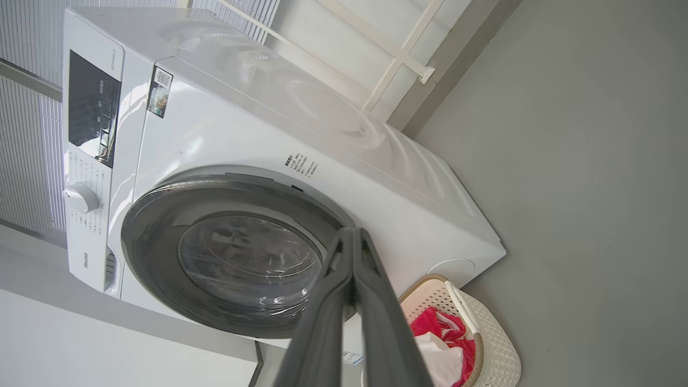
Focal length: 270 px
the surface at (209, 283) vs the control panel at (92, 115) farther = surface at (209, 283)
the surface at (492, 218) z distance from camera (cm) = 60
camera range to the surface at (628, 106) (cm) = 43
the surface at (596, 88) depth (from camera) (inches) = 20
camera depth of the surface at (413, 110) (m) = 1.03
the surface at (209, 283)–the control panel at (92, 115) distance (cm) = 38
